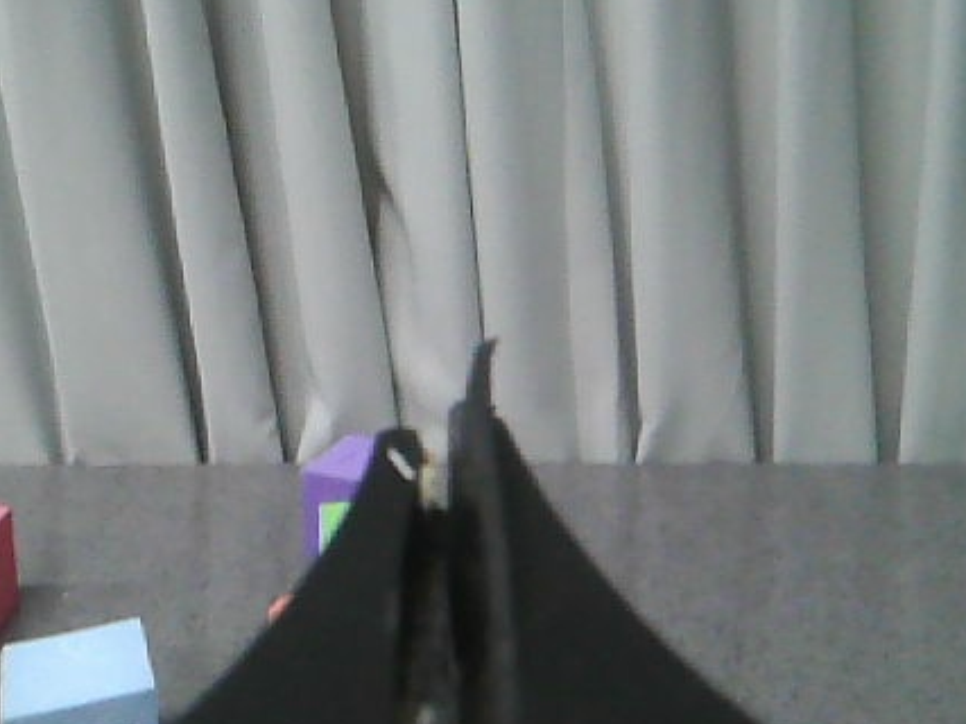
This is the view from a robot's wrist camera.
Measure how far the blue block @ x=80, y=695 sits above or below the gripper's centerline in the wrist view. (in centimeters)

down by 27.7

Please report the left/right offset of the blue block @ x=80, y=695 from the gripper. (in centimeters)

left by 14.5

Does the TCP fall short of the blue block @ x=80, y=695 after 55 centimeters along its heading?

nope

